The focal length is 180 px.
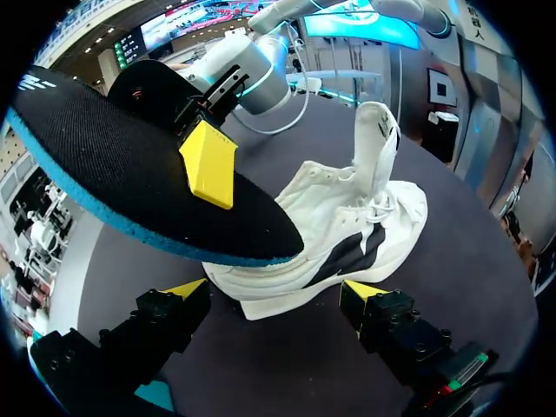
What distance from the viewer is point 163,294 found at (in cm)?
6.5

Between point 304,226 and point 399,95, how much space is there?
77.07 inches

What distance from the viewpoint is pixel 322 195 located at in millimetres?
188

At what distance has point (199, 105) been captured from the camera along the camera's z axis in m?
0.11

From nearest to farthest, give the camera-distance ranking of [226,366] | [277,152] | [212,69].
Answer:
[226,366]
[212,69]
[277,152]

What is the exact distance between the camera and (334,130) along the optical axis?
0.47 m

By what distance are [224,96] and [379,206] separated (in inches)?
6.23

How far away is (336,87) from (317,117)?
11.817ft

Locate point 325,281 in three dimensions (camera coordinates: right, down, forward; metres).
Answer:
(0.050, 0.070, 0.174)

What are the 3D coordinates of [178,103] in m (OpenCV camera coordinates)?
(-0.079, -0.089, 0.114)

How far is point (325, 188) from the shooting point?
0.593 feet

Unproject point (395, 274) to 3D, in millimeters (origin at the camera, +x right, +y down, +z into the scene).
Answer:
(148, 77, 184)

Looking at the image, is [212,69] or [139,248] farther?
[139,248]

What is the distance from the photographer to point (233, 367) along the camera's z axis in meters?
0.14

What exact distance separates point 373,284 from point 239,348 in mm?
172

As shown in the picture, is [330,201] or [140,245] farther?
[140,245]

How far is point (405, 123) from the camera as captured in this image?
4.693 feet

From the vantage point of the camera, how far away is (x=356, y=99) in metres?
2.57

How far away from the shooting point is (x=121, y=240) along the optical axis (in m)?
0.33

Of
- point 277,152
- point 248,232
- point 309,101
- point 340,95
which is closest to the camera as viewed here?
point 248,232

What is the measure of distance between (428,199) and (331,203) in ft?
0.73

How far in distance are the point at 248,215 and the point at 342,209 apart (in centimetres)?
7.3

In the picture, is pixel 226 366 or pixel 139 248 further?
pixel 139 248
